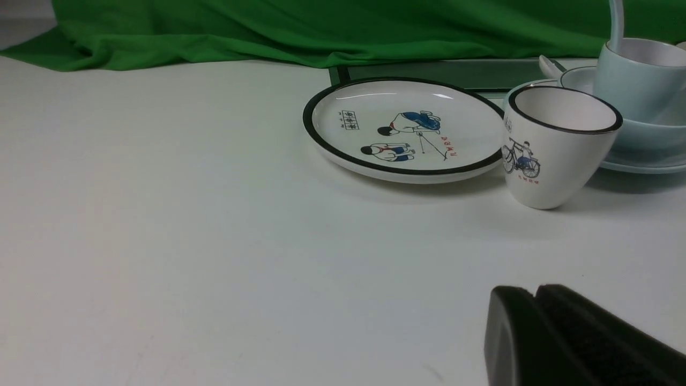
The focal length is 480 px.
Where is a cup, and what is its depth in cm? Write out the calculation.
Position in the image: (565, 117)
Endpoints: (548, 208), (568, 89)
Size in the image = √((568 − 548)² + (208 − 89)²) = 121 px
Actual size ≈ 9.2 cm
Distance = focal length × actual size / size in the image = 480 × 9.2 / 121 = 36.5 cm
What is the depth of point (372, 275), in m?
0.306
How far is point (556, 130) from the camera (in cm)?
31.3
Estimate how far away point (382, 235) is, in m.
0.338
